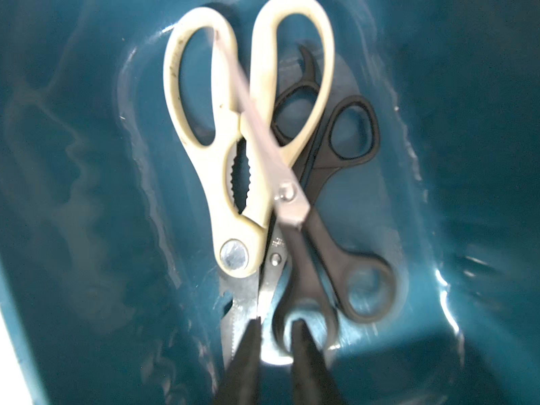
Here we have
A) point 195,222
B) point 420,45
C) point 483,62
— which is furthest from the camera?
point 195,222

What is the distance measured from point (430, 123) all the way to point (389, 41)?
42mm

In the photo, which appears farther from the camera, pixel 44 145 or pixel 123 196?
pixel 123 196

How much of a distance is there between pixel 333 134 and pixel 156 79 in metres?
0.097

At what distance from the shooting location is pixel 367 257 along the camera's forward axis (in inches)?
4.37

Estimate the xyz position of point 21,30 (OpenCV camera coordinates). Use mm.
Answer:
(-84, -54, 78)

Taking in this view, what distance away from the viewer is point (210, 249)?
0.411 feet

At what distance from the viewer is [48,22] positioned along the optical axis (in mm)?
83

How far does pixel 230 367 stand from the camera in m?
0.069

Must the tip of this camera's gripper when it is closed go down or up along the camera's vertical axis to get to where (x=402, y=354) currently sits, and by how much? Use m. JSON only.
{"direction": "down", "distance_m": 0.024}

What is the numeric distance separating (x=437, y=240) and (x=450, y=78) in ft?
0.226

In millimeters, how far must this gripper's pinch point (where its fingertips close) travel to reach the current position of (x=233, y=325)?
32

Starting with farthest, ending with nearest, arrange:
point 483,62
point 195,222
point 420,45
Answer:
1. point 195,222
2. point 420,45
3. point 483,62

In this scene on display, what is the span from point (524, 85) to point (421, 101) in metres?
0.040

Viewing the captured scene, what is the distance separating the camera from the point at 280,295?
119mm

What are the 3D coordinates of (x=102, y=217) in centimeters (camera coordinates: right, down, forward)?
(-7.0, 0.6, 9.6)

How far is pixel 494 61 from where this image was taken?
71 mm

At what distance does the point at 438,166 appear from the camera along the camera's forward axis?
10.3 cm

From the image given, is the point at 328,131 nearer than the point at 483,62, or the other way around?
the point at 483,62

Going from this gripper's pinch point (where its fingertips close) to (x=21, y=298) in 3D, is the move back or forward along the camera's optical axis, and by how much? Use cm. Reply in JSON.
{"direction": "back", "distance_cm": 2.9}

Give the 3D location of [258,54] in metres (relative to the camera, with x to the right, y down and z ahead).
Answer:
(-0.005, -0.061, 0.100)

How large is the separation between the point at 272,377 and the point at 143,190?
115 millimetres

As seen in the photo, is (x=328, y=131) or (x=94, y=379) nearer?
(x=94, y=379)

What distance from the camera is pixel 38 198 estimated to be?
0.076 meters

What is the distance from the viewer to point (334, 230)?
0.117 meters

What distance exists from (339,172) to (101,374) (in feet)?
0.400

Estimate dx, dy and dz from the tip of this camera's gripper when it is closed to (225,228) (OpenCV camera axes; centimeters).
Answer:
(-2.3, -3.8, 1.3)
